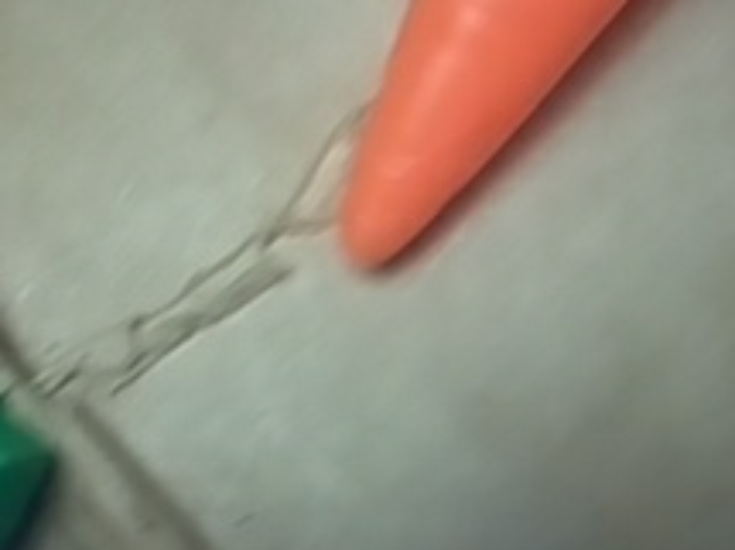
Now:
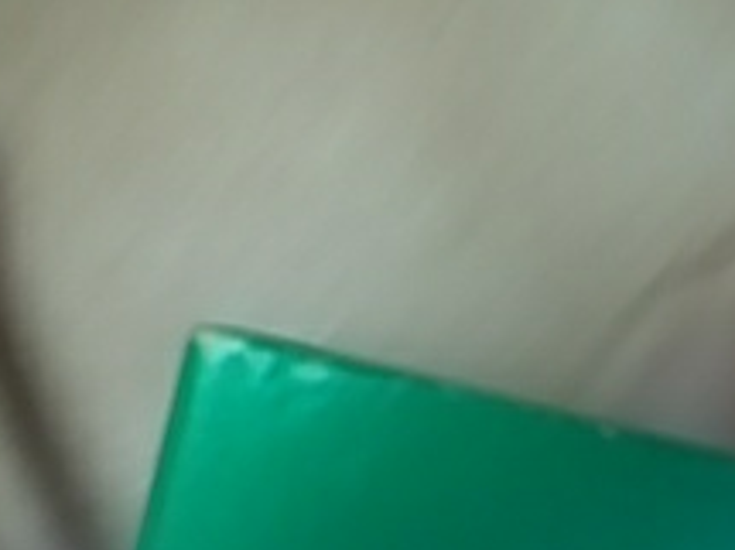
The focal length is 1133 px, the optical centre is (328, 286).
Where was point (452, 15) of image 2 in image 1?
out of view
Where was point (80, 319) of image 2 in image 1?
out of view
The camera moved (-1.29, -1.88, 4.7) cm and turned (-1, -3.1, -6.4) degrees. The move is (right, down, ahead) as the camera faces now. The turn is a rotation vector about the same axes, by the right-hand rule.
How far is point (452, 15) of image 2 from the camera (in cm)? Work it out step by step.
Same point in image 1: out of view, so can't triangulate
Depth: about 7.9 cm
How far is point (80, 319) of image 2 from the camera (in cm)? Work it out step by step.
Same point in image 1: out of view, so can't triangulate
Depth: about 7.8 cm
